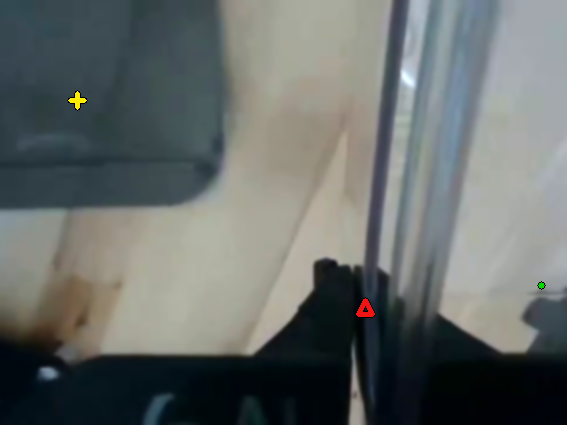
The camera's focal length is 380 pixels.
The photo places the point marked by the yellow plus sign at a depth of 23.7cm.
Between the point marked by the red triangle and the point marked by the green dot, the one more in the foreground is the point marked by the red triangle.
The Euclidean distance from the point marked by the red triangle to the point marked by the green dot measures 26.2cm.
